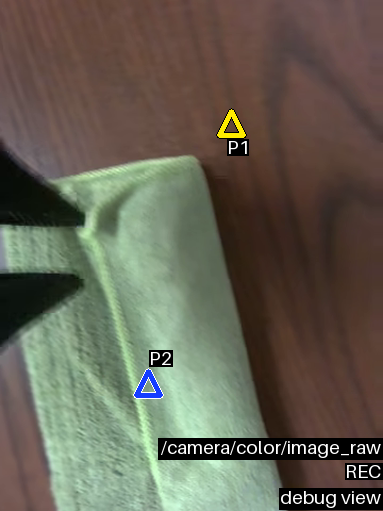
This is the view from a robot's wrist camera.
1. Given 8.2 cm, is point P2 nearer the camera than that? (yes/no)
no
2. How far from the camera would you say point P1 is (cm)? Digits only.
19.5
